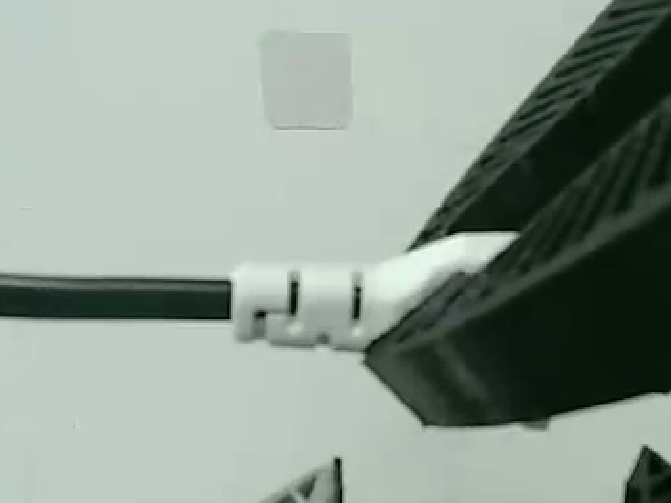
[request] distance from camera to the spot at (475,446)? A rough figure will do.
[reply] Approx. 23 in
[request] From the camera, how far is the spot at (64,64)? A rough figure will do.
[reply] Approx. 20 in
[request] Estimate the distance between the camera and the spot at (383,140). A rough figure will do.
[reply] Approx. 22 in
[request] Let me know the depth of the spot at (291,477). A rough figure will do.
[reply] Approx. 22 in
[request] distance from the spot at (291,477) to the spot at (488,486)? A rough figure will do.
[reply] Approx. 6 in
